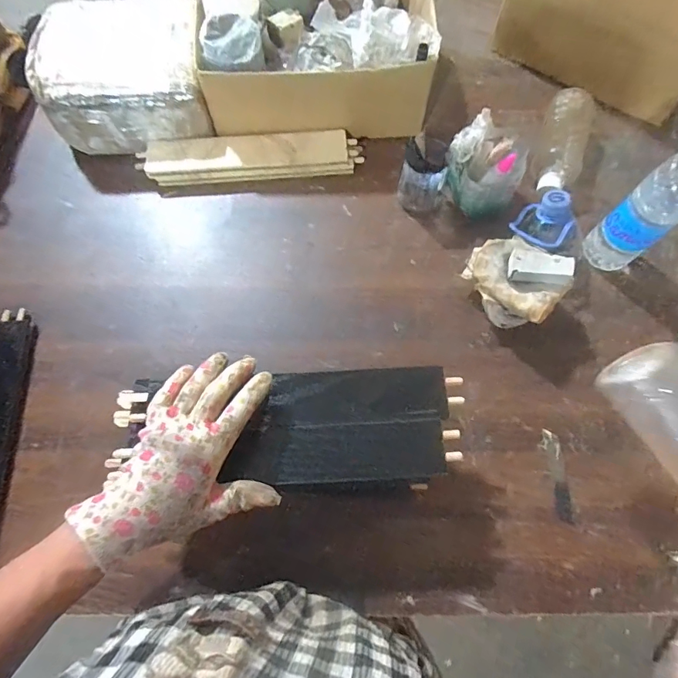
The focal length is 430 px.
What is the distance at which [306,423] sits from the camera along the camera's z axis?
40.2 cm

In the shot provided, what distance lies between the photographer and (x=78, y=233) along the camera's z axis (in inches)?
23.94

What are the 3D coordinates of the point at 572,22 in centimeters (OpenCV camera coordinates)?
(35.2, -47.5, 65.1)

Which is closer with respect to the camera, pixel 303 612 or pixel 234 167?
pixel 303 612

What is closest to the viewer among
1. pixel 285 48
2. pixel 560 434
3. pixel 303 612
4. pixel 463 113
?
pixel 303 612

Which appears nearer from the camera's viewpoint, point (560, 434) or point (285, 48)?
point (560, 434)

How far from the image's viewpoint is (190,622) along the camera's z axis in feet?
0.866

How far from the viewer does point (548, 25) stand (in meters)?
0.664

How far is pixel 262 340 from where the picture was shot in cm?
56.8

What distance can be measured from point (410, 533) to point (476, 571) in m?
0.078

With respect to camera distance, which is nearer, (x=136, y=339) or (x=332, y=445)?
(x=332, y=445)

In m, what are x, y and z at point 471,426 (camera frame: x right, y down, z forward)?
(0.160, 0.106, 0.517)

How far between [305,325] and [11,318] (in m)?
0.371

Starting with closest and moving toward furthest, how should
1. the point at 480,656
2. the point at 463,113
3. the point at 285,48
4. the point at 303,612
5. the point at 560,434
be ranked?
1. the point at 303,612
2. the point at 560,434
3. the point at 285,48
4. the point at 463,113
5. the point at 480,656

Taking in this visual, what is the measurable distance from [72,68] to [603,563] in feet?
2.983

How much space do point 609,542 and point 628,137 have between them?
0.603 metres

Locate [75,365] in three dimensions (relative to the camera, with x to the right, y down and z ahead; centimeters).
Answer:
(-32.6, 3.3, 53.8)

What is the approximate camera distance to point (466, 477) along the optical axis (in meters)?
0.497

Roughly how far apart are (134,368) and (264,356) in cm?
16.0

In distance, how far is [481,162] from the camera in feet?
1.805

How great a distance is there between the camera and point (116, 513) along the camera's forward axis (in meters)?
0.310

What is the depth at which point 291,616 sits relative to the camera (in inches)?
12.89

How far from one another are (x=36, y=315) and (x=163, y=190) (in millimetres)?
238
